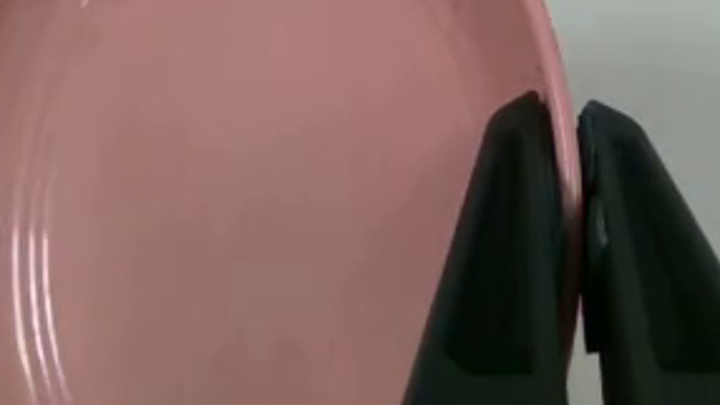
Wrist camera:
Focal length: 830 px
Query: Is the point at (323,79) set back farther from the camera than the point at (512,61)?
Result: yes
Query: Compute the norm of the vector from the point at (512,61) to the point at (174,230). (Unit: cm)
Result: In the real scene, the point at (512,61) and the point at (174,230) are separated by 8.8 centimeters, point to point.
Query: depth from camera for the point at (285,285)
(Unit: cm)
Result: The scene depth at the point at (285,285) is 16.9 centimeters.
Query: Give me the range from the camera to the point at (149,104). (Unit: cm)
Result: The range from the camera to the point at (149,104) is 19.3 centimeters.
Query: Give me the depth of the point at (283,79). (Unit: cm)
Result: From the lens, the point at (283,79) is about 17.3 centimeters away.
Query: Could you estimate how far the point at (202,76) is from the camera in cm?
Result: The point at (202,76) sits 18.5 centimeters from the camera.
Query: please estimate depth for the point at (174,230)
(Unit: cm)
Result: Relative to the camera, the point at (174,230) sits at a depth of 18.6 centimeters.
